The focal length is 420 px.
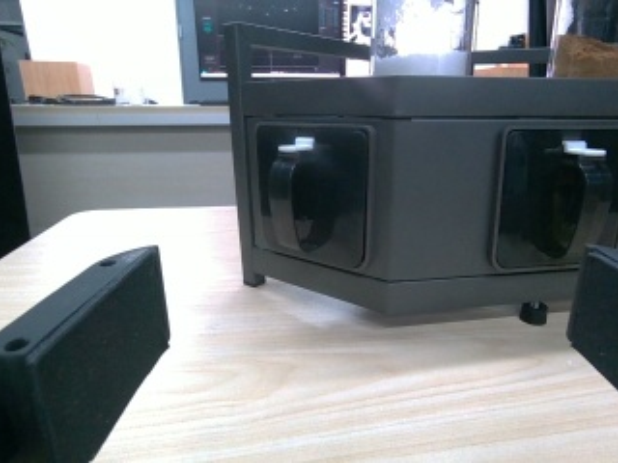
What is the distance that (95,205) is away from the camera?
159.4cm

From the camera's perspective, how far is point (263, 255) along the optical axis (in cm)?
22.0

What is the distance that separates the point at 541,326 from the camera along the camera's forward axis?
20.0 cm

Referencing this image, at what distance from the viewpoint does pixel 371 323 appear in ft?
0.668

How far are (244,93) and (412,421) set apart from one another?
0.158m

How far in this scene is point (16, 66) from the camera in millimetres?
3305

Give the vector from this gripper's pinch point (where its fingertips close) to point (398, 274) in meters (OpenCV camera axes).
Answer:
(0.023, 0.011, 0.062)

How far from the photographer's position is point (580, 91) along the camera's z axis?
173mm

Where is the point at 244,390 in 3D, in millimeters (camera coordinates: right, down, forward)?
(-24, 59, 156)

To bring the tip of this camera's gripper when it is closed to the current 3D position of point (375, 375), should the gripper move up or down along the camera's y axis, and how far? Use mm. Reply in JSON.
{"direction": "down", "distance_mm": 49}

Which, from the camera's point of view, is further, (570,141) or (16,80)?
(16,80)

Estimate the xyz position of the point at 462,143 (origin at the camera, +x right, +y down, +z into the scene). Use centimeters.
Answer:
(6.2, -3.5, 16.6)

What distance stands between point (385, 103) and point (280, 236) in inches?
2.65

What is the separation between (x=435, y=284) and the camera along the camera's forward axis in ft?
0.598

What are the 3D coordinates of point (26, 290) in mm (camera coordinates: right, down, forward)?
(-160, 33, 244)

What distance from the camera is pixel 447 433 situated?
134 millimetres

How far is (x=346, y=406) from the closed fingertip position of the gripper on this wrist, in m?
0.064

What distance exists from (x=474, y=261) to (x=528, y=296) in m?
0.039

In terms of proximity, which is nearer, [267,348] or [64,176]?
[267,348]

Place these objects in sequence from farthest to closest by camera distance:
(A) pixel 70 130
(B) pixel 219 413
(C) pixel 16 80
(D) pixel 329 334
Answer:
(C) pixel 16 80, (A) pixel 70 130, (D) pixel 329 334, (B) pixel 219 413

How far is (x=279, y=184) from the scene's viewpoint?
0.549 ft

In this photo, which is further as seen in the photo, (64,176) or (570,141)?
(64,176)

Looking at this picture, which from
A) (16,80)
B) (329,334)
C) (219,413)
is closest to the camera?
(219,413)

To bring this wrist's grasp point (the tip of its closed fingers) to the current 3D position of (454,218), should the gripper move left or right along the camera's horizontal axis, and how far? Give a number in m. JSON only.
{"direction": "right", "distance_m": 0.047}

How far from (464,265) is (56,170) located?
5.478ft

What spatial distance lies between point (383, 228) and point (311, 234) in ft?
0.100

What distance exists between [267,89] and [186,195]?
152.4cm
